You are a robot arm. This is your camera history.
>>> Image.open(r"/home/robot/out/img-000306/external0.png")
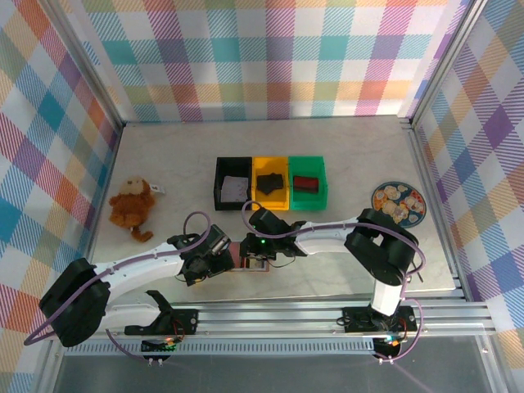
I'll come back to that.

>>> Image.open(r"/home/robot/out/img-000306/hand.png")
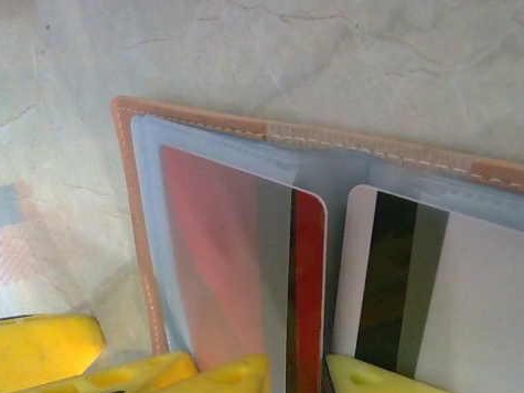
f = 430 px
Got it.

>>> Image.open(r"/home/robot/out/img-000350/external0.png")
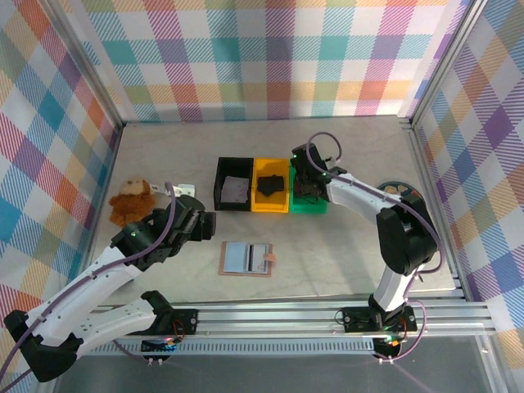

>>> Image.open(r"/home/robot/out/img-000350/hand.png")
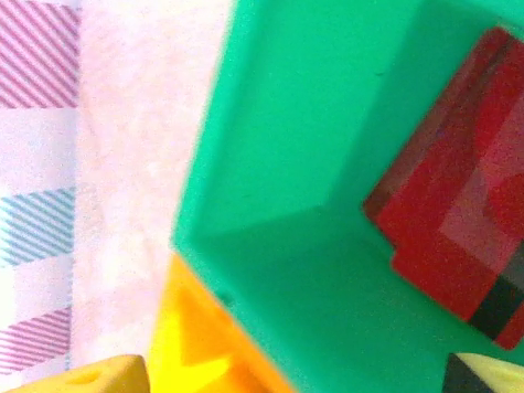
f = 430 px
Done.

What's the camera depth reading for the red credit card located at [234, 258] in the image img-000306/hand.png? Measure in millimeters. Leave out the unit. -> 98
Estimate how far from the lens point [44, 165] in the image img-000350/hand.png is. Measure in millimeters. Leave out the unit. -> 418
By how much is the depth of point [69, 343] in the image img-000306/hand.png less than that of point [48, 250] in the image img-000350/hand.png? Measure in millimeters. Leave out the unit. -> 275
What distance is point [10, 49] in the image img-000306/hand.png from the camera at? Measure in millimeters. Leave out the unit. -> 191
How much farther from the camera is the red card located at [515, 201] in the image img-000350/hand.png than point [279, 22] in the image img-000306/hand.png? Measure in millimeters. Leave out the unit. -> 47
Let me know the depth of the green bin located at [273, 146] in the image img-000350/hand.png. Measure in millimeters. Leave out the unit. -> 158
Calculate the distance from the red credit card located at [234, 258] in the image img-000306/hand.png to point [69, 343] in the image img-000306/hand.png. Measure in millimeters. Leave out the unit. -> 139
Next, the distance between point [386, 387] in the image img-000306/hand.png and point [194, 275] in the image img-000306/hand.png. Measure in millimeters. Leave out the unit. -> 58
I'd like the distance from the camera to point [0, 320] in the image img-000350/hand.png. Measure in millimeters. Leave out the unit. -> 484
